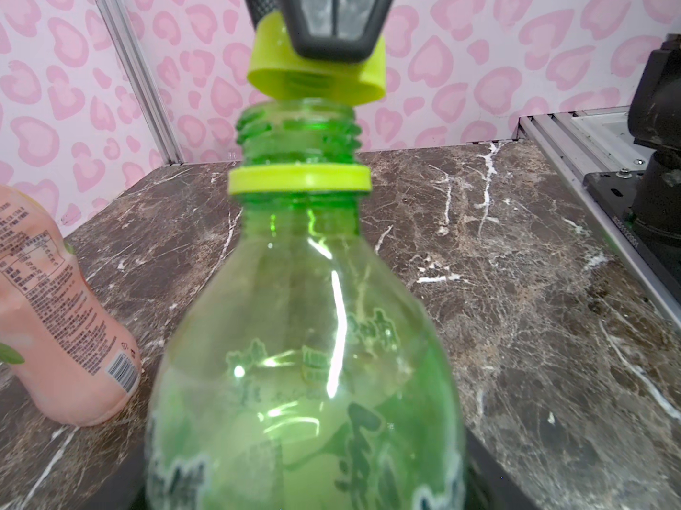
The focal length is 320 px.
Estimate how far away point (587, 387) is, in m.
0.21
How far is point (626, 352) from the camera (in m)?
0.22
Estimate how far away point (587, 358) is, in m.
0.22
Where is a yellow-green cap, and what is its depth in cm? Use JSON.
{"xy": [271, 56], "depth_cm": 6.5}
